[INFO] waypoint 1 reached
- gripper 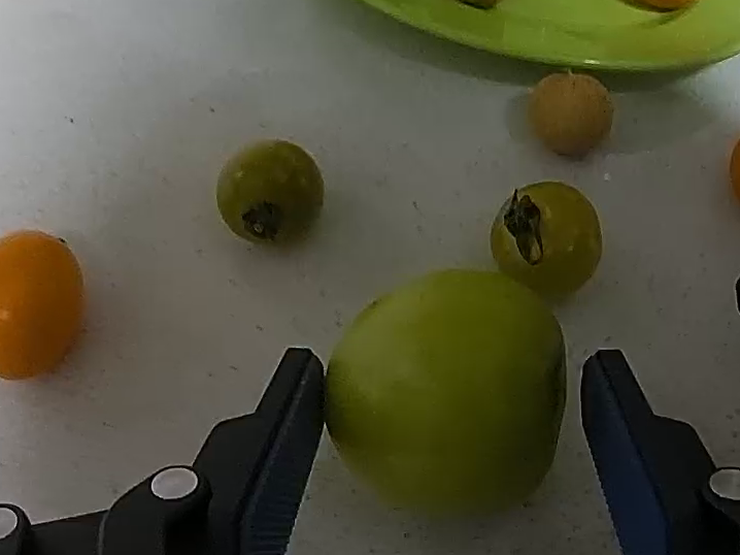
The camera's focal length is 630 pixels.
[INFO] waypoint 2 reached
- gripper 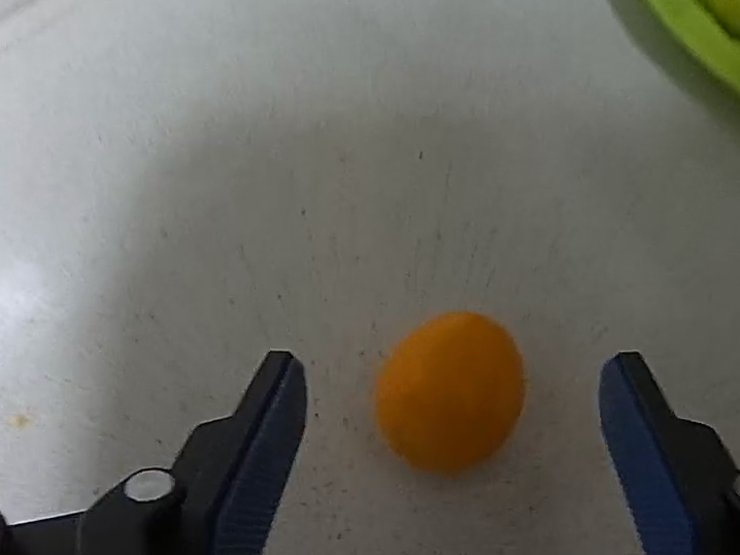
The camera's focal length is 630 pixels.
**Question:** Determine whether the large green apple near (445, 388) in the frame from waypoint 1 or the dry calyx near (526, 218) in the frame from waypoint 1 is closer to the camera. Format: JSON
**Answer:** {"result": "large green apple"}

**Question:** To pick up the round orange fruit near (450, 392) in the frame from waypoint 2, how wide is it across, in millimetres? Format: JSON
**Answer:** {"result_mm": 38}

